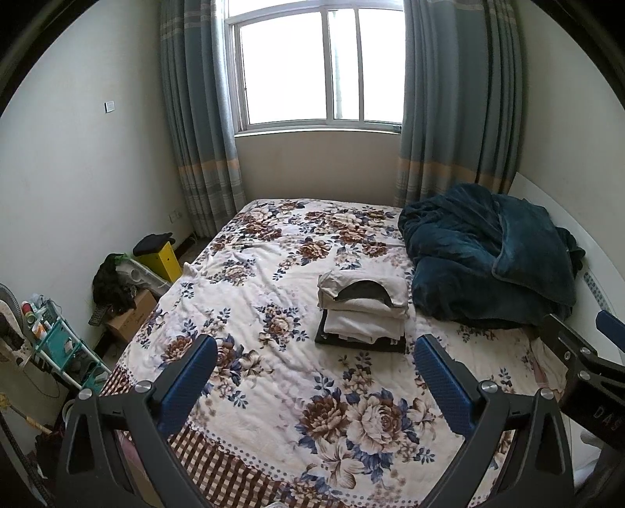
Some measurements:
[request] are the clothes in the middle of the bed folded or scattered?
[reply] they're folded and stacked in a neat pile.
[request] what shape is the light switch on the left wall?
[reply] roughly square
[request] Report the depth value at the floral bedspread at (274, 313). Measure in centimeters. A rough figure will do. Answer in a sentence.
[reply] That's 87 centimeters.
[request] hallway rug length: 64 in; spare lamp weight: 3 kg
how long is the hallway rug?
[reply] 64 in
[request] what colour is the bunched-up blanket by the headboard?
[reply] dark teal blue
